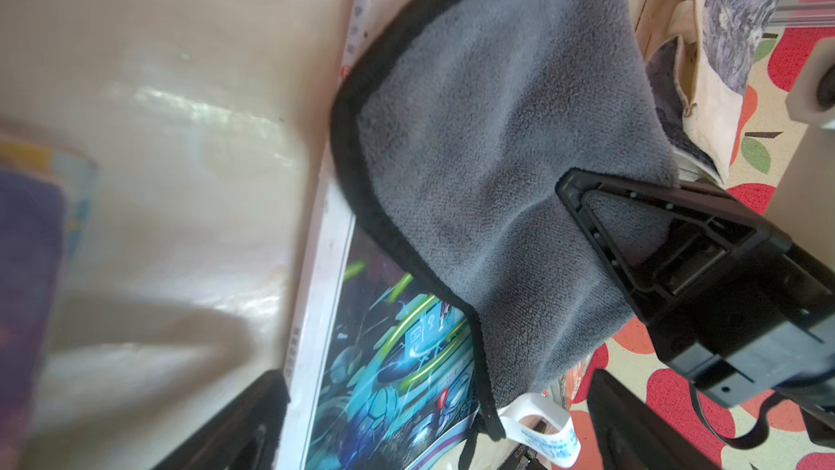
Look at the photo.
[request] The grey cloth at (496, 91) sits on which side of the fingers, left or right? Reply in plain English.
[reply] Pretty sure it's right.
[request] Is the gripper going to be short of the grey cloth at (496, 91) even after moving 30 millimetres in the direction it points? Reply YES or NO.
[reply] YES
